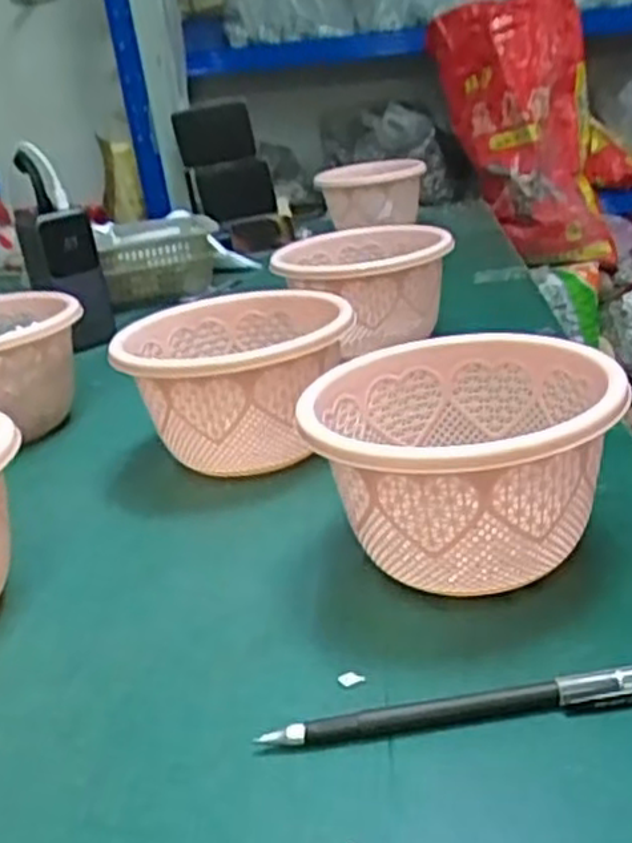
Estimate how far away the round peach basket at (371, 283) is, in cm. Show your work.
Edge pixels: (269, 265), (443, 265)
Physical span ~ 14.6 cm
Span in pixels = 443 - 269 = 174 px
Focal length ~ 880 px
Depth = focal length * physical span / span in pixels = 880 * 14.6 / 174 = 73.8 cm
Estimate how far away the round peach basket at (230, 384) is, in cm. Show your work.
Edge pixels: (107, 357), (341, 357)
Physical span ~ 14.8 cm
Span in pixels = 341 - 107 = 234 px
Depth = focal length * physical span / span in pixels = 880 * 14.8 / 234 = 55.7 cm
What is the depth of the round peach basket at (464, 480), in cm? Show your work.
Edge pixels: (294, 410), (627, 410)
Physical span ~ 15.8 cm
Span in pixels = 627 - 294 = 333 px
Depth = focal length * physical span / span in pixels = 880 * 15.8 / 333 = 41.8 cm
